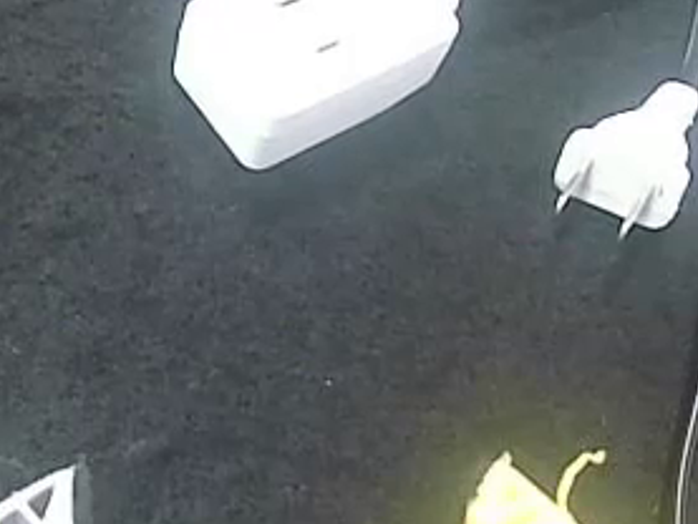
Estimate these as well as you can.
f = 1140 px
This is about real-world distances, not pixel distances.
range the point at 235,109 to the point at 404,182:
4.0 centimeters
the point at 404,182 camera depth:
23.0 centimeters
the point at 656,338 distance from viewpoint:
23.0 centimeters
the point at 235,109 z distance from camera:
20.9 centimeters
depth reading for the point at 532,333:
22.1 centimeters
